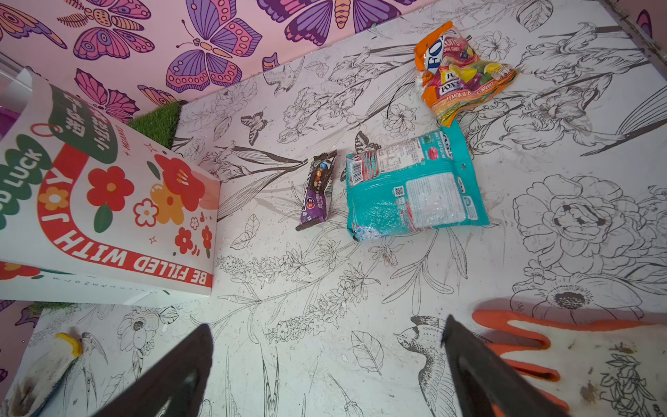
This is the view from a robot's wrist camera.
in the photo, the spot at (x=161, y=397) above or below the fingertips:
below
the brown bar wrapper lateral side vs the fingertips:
left
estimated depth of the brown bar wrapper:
355 mm
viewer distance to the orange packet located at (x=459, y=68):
322 mm
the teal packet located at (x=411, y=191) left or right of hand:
right
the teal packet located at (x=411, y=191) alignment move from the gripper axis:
right by 104 mm; down by 31 mm
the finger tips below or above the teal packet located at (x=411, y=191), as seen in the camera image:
below
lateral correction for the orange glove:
right
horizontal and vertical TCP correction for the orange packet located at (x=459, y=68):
right by 177 mm; up by 100 mm
